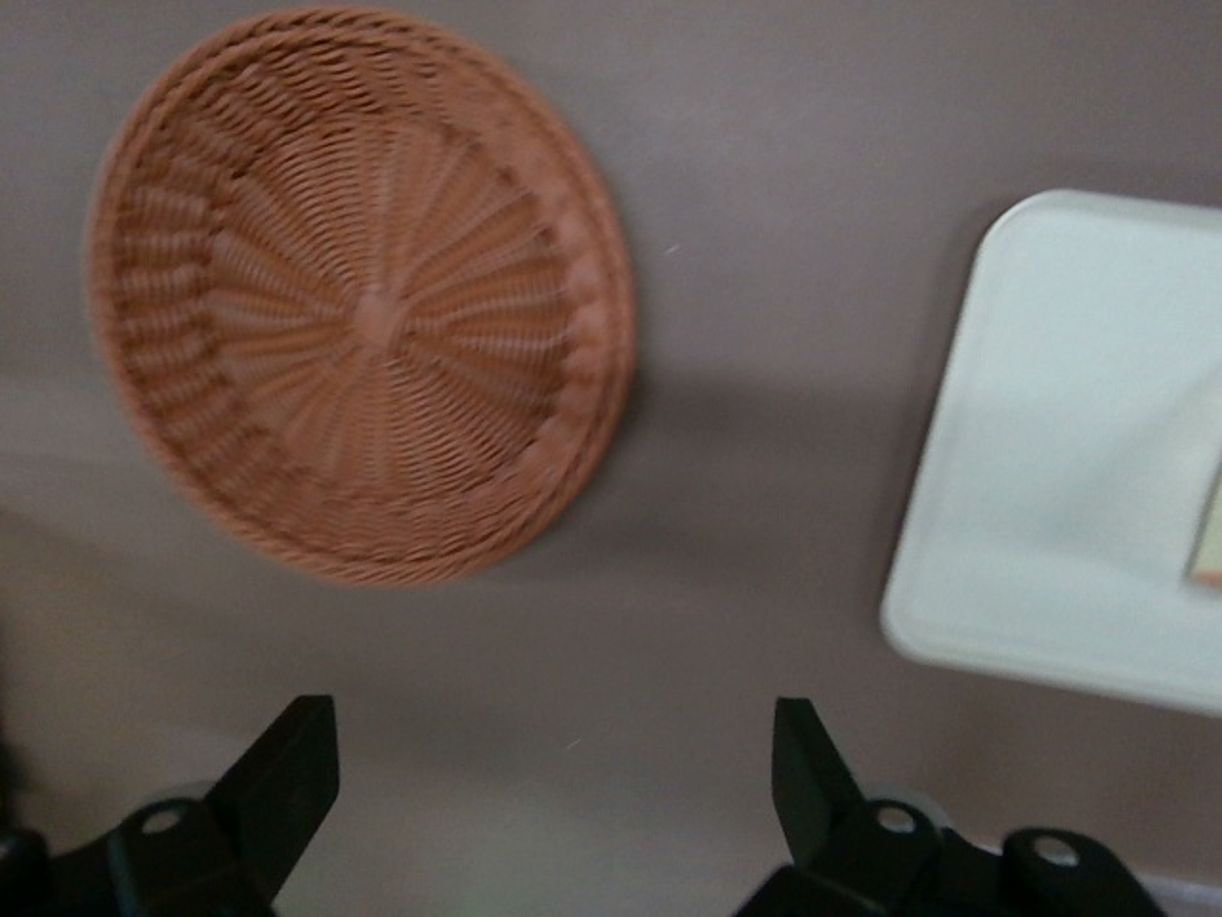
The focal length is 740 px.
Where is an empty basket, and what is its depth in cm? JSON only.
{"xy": [365, 287], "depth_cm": 41.9}
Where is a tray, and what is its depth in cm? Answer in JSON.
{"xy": [1072, 438], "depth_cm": 40.3}
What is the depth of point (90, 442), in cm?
48.2
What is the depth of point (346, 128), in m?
0.399
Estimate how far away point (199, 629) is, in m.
0.514
